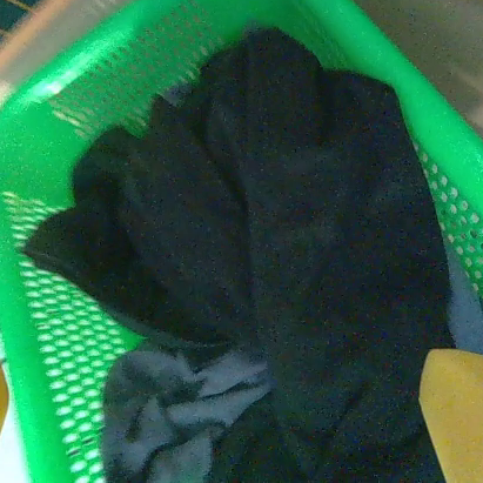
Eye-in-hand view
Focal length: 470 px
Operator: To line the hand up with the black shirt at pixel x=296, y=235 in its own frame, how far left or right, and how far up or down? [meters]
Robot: Aligning the claw with the black shirt at pixel x=296, y=235 in the end effector's frame takes 0.041 meters to the right and 0.036 meters down.
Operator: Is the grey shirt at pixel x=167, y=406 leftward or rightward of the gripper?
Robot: The grey shirt at pixel x=167, y=406? left.
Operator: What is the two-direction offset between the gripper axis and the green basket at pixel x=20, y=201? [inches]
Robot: Move the gripper 5.1 inches to the left and 2.7 inches down.
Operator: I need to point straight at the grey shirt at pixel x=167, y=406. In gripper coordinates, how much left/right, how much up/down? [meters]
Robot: In gripper coordinates, pointing the fingers straight at the grey shirt at pixel x=167, y=406 calls for a shift of 0.023 meters to the left and 0.154 meters down.
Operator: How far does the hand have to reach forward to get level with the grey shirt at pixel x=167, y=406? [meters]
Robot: Around 0.123 meters forward.
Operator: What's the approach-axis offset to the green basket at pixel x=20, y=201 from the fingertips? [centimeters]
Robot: Something like 22.3 centimeters.
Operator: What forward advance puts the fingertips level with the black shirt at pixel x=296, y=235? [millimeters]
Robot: 119 millimeters or so.
